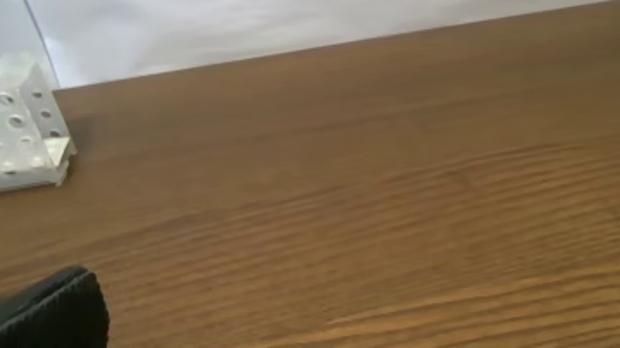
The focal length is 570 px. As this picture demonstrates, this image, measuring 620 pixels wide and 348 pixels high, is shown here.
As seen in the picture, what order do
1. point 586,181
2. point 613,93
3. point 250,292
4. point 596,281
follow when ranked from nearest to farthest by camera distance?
1. point 596,281
2. point 250,292
3. point 586,181
4. point 613,93

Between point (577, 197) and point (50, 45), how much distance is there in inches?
20.91

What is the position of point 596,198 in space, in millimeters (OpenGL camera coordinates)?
(195, -18, -365)

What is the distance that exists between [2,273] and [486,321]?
0.313 metres

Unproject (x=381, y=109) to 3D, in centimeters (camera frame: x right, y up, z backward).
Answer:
(6.6, 5.9, -50.6)

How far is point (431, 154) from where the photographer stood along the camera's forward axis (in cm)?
43.7

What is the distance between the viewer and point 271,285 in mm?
352

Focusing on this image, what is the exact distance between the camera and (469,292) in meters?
0.322

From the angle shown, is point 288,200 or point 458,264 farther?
point 288,200

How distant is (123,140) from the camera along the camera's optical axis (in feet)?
1.721

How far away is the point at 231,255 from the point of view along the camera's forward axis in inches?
14.93

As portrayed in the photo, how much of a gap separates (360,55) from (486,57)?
0.438 feet

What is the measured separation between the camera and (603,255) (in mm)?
326

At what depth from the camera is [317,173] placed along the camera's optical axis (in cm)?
44.0

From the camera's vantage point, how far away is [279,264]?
0.366 metres

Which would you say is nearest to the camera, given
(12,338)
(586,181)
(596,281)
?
(12,338)

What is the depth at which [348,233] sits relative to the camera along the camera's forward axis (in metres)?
0.378

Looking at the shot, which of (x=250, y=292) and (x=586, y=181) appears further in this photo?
(x=586, y=181)

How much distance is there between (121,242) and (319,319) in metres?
0.162

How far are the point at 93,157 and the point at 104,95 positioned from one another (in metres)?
0.125

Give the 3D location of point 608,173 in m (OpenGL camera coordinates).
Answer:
(0.215, 0.000, -0.384)

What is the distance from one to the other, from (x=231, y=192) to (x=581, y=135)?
0.278 m

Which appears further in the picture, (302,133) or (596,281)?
(302,133)
